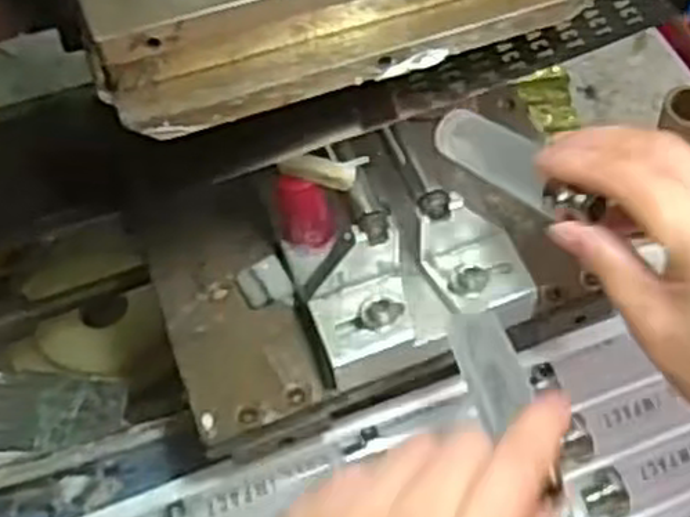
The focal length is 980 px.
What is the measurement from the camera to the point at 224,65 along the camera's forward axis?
0.330 metres

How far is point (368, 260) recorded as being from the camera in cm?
40.8

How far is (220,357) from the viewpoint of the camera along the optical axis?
17.01 inches

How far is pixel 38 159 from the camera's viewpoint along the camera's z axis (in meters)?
0.499

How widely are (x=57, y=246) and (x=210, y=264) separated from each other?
0.172 m

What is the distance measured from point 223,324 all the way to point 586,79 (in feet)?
1.107

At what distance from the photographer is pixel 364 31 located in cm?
33.4

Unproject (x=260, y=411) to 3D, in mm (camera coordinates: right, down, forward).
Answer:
(-31, 60, 416)

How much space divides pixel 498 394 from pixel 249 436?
0.128m

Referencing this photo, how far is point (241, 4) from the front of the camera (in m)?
0.296

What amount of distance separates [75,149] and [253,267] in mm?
118

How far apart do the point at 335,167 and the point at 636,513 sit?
197 mm

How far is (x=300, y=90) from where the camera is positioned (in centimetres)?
32.8

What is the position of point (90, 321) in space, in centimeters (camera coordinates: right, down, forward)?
(-13.1, 3.1, 56.3)

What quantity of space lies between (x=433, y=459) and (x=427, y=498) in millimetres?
15

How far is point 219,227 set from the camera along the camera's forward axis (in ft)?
1.521

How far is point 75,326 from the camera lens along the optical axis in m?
0.563

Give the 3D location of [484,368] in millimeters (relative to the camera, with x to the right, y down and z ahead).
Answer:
(49, 38, 341)
